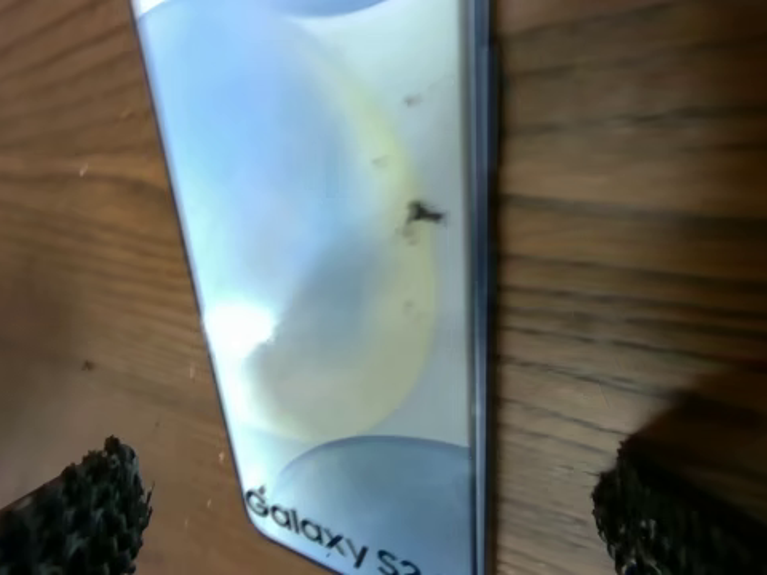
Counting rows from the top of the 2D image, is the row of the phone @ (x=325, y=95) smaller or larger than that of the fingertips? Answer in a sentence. The row number is smaller for the phone @ (x=325, y=95).
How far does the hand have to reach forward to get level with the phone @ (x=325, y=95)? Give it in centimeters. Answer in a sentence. The axial distance from the jaws to the phone is 2.4 cm.
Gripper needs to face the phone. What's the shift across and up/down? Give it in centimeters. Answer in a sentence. Centering the claw on the phone means moving it 1.1 cm to the left and 6.4 cm up.
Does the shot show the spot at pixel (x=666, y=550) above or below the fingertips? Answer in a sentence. In the shot, the spot at pixel (x=666, y=550) is below the fingertips.
